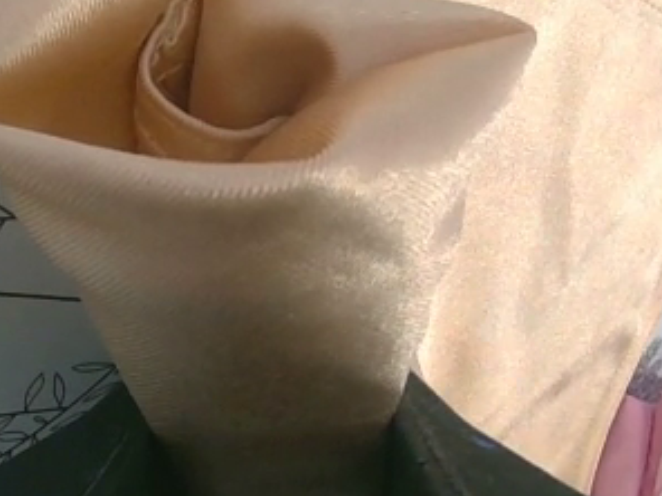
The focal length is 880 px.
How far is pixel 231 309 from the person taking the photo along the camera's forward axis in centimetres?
9.6

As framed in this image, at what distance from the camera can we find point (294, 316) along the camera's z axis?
0.10 metres

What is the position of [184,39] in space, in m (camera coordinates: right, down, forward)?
(-0.020, -0.028, 0.116)

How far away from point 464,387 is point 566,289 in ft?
0.12

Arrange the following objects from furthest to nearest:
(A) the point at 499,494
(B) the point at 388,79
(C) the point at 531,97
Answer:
(C) the point at 531,97 → (B) the point at 388,79 → (A) the point at 499,494

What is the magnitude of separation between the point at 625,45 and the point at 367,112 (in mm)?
118

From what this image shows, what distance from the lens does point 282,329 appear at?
9.9 cm

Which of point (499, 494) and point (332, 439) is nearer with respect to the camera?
point (499, 494)

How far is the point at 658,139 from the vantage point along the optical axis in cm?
22.6

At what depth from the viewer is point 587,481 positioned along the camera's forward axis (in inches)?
11.09

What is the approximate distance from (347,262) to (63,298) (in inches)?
2.09

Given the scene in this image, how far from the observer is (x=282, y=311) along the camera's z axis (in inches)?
3.82

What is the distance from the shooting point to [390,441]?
11.3cm

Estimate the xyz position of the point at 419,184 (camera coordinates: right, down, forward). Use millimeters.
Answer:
(9, -7, 96)

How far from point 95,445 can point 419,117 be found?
52mm

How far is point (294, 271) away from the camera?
0.09m

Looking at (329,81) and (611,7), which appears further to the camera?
(611,7)

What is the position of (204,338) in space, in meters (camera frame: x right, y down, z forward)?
(-0.014, 0.010, 0.099)

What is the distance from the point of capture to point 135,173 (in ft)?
0.28

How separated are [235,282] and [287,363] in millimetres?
15

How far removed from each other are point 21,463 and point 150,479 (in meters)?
0.02

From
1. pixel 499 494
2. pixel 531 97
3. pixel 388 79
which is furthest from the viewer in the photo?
pixel 531 97

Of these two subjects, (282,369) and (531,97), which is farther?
(531,97)
